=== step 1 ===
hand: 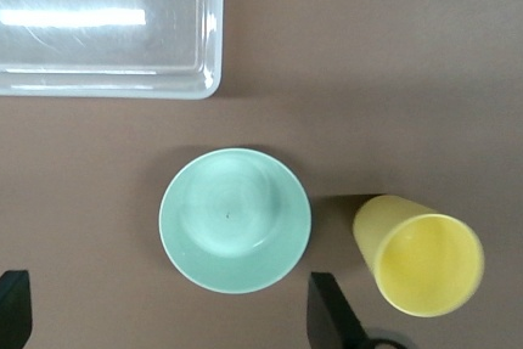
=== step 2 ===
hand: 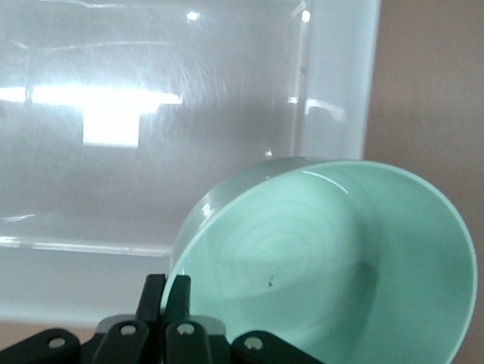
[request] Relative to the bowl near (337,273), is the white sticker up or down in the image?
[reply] up
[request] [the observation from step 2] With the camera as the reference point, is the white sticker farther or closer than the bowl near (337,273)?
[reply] farther
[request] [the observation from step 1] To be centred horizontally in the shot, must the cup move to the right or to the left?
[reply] left
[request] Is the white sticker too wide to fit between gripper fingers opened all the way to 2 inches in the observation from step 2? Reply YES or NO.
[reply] NO
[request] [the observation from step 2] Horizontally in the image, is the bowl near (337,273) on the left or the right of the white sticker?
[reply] right
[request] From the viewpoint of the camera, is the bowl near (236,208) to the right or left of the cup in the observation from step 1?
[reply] left
